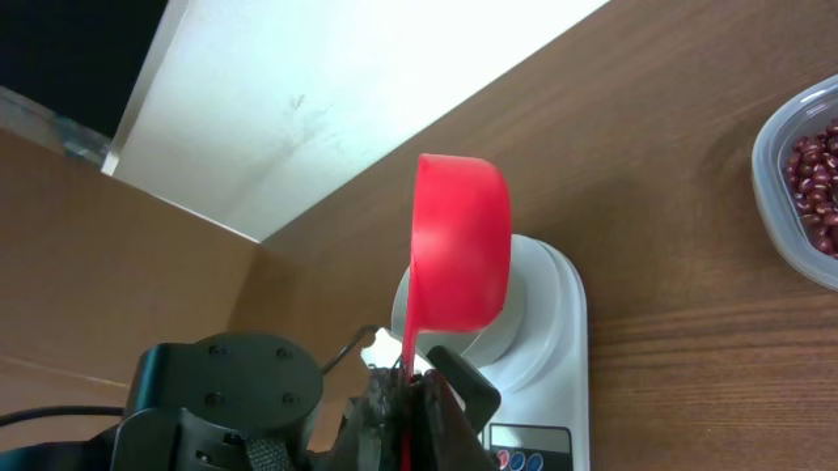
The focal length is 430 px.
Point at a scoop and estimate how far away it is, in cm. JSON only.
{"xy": [461, 236], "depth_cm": 11.0}
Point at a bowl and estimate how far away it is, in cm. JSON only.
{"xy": [801, 118], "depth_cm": 21.5}
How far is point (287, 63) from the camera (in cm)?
64.0
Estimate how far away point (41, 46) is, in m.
0.793
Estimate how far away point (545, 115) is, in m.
0.481
